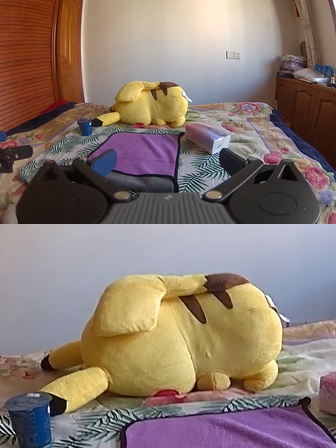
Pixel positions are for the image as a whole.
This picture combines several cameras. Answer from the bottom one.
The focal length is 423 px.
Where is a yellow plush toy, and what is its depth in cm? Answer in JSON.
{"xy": [186, 347], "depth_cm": 74.1}
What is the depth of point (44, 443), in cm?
56.9
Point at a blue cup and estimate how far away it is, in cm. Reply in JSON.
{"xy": [28, 422], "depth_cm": 54.5}
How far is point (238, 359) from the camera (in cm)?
74.6
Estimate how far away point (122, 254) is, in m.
1.650
